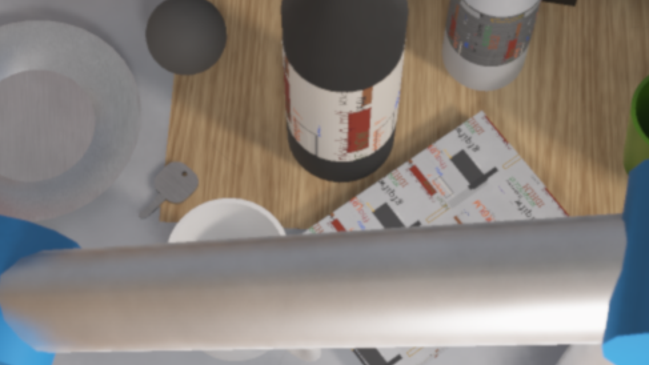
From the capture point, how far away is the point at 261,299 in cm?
61.9

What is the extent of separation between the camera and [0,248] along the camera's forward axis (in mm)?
711

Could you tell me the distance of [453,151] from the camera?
1.08 m

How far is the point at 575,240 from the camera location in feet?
1.79

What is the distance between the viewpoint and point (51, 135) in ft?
3.61

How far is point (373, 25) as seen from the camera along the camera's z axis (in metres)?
0.90

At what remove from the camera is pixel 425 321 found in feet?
1.90

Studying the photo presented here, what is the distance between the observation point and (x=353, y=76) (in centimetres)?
93.2

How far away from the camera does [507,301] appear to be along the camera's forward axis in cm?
55.7
